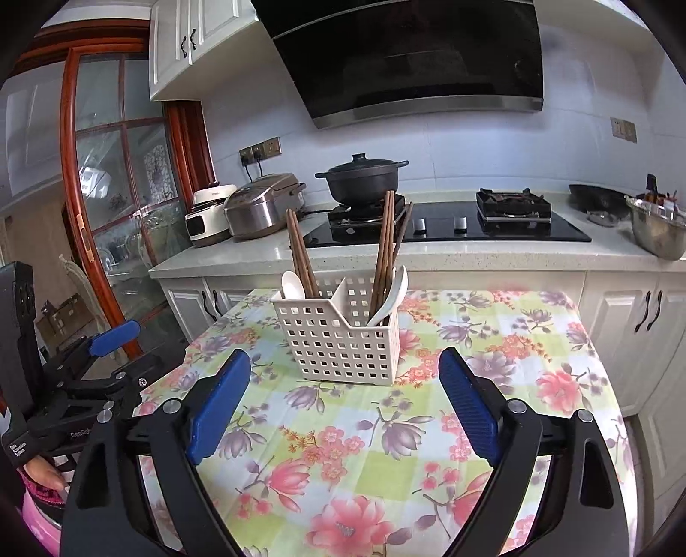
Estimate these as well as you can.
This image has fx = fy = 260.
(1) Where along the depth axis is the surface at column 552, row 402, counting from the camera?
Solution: 9.5 in
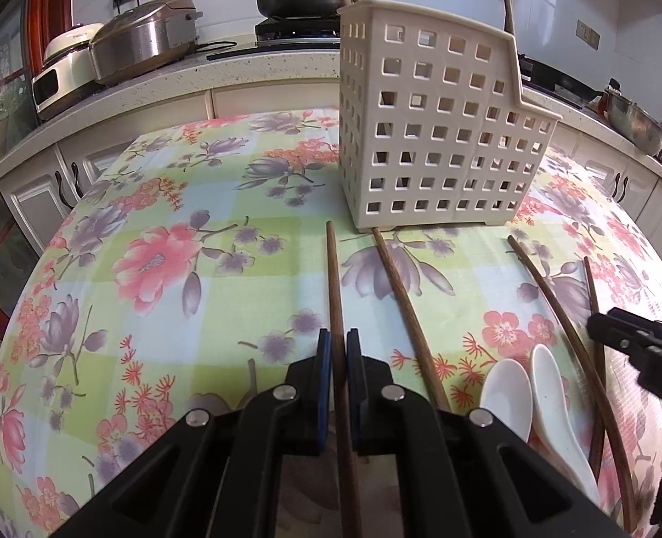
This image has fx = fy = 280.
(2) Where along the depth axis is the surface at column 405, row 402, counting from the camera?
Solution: 2.8 in
